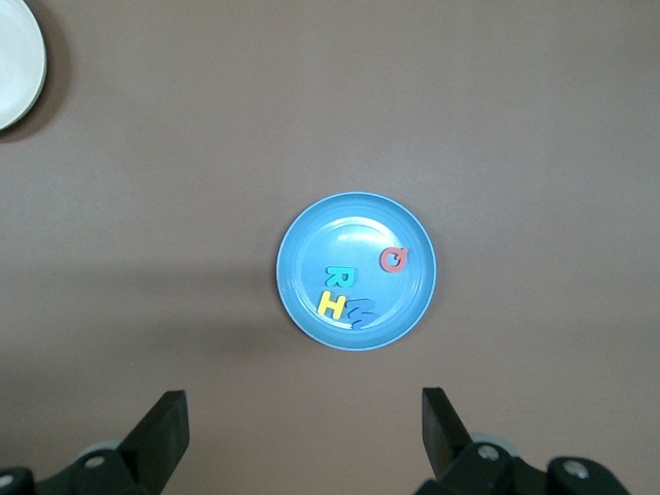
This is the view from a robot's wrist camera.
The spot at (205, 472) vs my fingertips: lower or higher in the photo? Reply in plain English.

In the photo, the spot at (205, 472) appears lower than the fingertips.

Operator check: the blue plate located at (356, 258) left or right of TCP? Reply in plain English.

Relative to the gripper, the blue plate located at (356, 258) is on the right.

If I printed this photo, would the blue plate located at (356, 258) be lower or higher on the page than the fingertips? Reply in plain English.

The blue plate located at (356, 258) is higher in the photo.

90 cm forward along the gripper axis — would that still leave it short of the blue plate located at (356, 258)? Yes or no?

No

